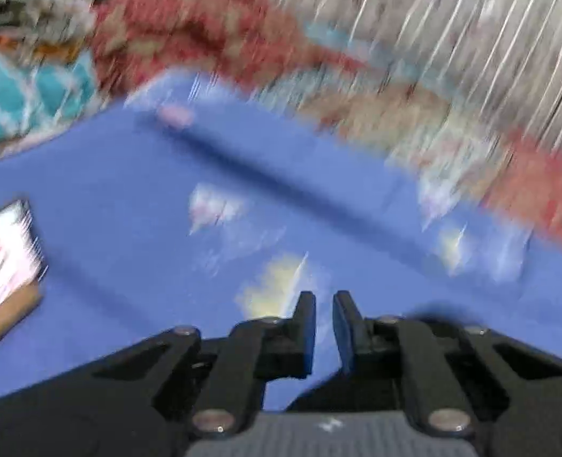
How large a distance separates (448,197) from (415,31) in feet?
2.792

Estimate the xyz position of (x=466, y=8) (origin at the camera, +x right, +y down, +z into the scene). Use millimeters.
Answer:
(602, -732, 1077)

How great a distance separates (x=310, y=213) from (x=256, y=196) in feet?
0.261

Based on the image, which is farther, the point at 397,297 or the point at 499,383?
the point at 397,297

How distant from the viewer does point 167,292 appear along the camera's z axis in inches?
13.66

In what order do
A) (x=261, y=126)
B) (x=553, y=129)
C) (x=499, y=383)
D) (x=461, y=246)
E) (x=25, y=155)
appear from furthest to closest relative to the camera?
(x=553, y=129)
(x=261, y=126)
(x=461, y=246)
(x=25, y=155)
(x=499, y=383)

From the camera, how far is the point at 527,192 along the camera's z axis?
647 millimetres

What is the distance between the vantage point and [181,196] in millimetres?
495

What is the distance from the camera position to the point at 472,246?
565 millimetres

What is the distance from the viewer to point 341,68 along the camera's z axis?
1.056m

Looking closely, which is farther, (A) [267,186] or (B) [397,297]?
(A) [267,186]

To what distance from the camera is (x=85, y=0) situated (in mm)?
661

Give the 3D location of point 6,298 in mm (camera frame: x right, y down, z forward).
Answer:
(-226, 59, 266)

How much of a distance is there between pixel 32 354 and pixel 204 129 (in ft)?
1.476

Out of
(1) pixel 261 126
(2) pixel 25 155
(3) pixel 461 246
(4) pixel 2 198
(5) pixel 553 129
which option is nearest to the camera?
(4) pixel 2 198

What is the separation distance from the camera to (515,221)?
1.933ft

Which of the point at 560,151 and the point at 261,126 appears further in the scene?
the point at 560,151

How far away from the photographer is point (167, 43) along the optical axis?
74.4cm

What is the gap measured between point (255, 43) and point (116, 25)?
0.315 meters

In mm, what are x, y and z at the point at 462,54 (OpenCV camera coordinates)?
(602, -588, 1158)

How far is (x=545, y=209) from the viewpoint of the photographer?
62.3cm

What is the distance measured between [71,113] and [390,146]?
551mm

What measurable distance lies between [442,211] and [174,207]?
0.403m
